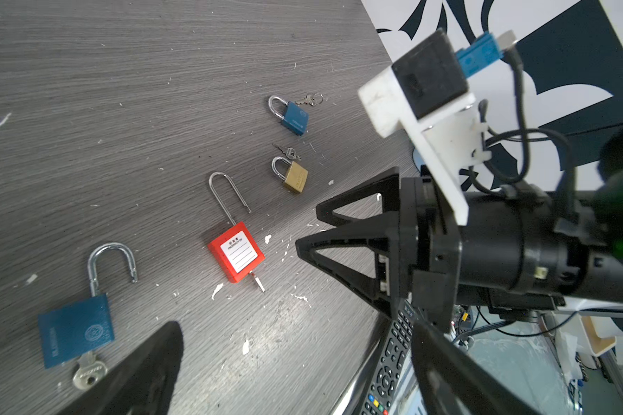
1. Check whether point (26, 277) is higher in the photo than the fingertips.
Yes.
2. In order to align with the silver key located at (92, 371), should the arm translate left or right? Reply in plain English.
The lateral correction needed for the silver key located at (92, 371) is to the left.
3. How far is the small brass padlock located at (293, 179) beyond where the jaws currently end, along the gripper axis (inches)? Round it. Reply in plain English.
The remaining forward travel before the fingers are even with the small brass padlock located at (293, 179) is 9 inches.
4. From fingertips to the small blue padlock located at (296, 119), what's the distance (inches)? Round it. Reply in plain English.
Distance from the claw tips to the small blue padlock located at (296, 119) is estimated at 12 inches.
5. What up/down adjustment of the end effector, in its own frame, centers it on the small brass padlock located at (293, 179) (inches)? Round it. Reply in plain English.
For the arm to point straight at the small brass padlock located at (293, 179), its up/down shift in the tool frame is 1 inch down.
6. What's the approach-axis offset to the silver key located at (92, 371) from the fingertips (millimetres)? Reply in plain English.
Ignoring sideways offset, the silver key located at (92, 371) is ahead of the fingertips along the gripper's axis by 43 millimetres.
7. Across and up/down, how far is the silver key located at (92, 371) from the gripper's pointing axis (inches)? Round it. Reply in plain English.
The in-plane displacement from the gripper axis to the silver key located at (92, 371) amounts to 6 inches to the left and 4 inches down.
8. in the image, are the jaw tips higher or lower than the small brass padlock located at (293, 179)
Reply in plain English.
In the image, the jaw tips appear lower than the small brass padlock located at (293, 179).
